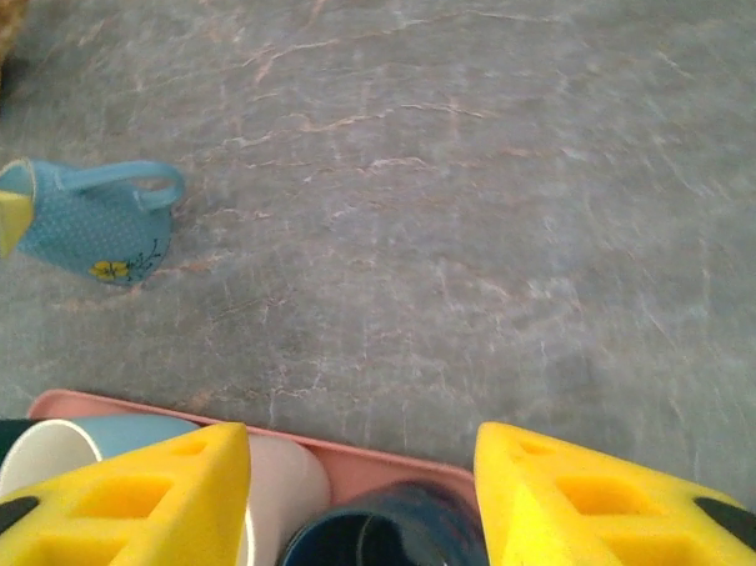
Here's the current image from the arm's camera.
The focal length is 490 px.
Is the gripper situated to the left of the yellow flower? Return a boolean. false
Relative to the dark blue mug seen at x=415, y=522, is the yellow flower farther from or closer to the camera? farther
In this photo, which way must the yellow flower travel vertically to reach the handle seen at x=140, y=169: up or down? up
